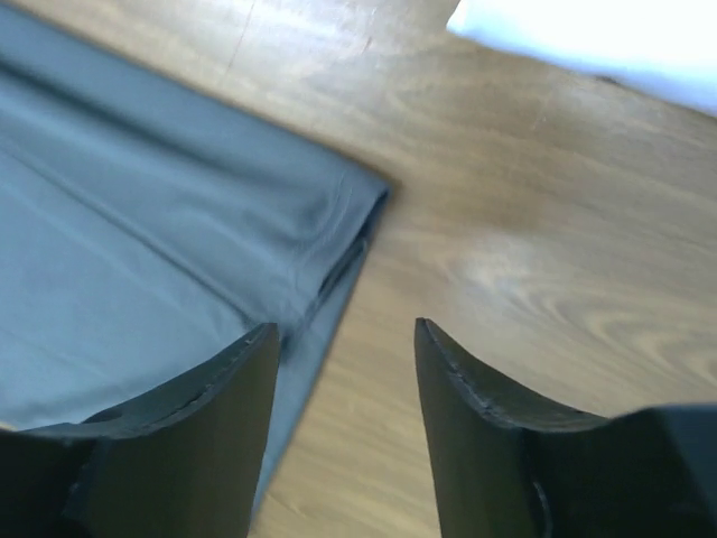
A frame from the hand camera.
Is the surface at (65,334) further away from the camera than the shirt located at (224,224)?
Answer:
Yes
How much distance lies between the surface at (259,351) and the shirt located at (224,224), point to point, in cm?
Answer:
12.6 cm
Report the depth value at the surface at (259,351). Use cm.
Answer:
11.7 cm
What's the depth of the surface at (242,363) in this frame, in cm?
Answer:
10.4 cm
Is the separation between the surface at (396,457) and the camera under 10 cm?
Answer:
No
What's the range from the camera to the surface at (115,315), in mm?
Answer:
281 mm
